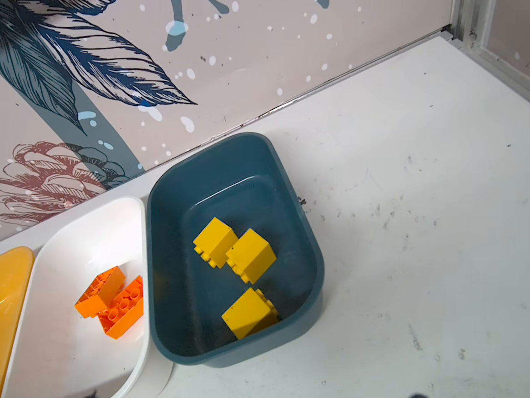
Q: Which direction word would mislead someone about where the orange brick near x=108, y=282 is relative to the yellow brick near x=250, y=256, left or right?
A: right
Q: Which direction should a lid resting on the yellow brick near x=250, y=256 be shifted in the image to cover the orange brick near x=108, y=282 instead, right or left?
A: left
